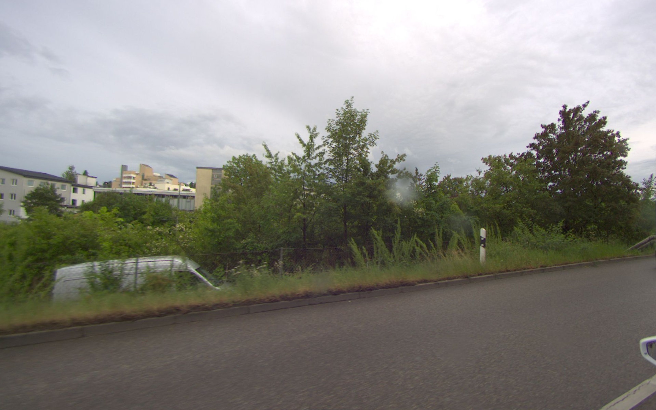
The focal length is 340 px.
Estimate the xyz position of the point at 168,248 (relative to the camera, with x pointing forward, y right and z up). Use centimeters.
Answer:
(1658, -798, -195)

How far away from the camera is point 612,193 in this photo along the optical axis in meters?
15.0

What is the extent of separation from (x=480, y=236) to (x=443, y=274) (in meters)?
2.28

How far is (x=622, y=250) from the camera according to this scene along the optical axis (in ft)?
40.1

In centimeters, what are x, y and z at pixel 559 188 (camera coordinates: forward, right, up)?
(1542, 1048, 85)

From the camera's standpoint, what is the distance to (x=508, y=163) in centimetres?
1732

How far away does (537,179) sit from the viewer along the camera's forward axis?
1791cm

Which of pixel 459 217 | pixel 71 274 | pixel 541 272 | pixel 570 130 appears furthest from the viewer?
pixel 570 130

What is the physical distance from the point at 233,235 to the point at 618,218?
1702 cm

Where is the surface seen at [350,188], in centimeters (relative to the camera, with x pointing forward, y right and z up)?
(1321, 80, 70)

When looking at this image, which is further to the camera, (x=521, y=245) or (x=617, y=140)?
(x=617, y=140)

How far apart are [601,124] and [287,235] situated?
49.1 feet

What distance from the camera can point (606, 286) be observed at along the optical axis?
22.9ft

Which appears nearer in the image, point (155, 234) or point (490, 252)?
point (490, 252)

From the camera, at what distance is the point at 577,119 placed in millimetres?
16776

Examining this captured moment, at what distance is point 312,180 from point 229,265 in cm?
744

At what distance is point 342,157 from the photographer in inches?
597

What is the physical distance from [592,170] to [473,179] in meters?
4.55

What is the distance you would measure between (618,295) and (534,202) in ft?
35.4

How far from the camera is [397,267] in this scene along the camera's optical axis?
7040mm

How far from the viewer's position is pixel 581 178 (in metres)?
14.7

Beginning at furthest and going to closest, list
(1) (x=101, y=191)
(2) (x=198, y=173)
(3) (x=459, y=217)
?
(2) (x=198, y=173)
(1) (x=101, y=191)
(3) (x=459, y=217)

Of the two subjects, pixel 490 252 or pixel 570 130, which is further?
pixel 570 130
